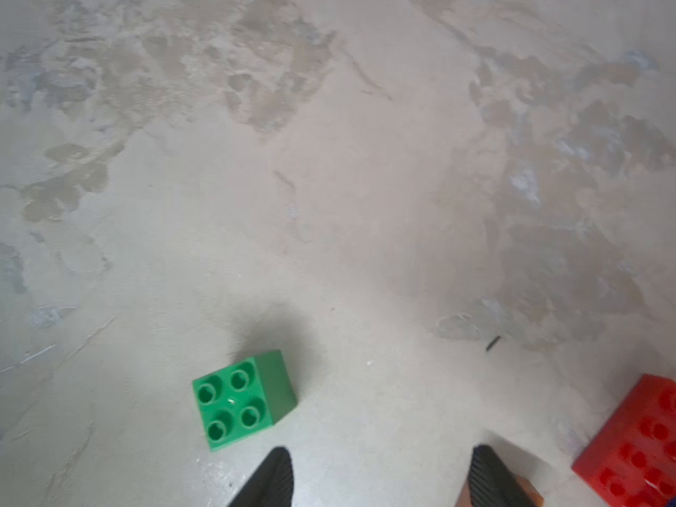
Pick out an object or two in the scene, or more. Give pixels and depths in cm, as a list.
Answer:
- red brick (649,448): 15.4 cm

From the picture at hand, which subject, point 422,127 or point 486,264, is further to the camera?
point 422,127

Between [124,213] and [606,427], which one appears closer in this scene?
[606,427]

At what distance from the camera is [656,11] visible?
0.697ft

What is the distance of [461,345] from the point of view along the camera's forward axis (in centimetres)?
19.6

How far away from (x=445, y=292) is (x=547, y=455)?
0.099 meters

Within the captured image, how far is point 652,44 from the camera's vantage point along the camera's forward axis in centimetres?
20.9

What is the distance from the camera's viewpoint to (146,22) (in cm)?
26.8

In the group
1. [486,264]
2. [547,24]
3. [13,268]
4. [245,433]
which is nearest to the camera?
[245,433]

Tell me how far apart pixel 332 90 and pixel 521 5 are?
0.135 meters

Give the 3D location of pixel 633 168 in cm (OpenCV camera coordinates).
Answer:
(17.8, -4.8, 19.7)

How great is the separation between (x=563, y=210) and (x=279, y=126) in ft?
0.600

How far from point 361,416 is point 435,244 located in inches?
4.01

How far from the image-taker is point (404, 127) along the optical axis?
0.739ft

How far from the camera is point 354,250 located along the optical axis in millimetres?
216

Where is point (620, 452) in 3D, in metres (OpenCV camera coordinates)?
(0.138, 0.091, 0.156)

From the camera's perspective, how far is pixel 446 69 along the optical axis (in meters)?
0.228

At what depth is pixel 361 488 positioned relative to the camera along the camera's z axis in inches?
7.58
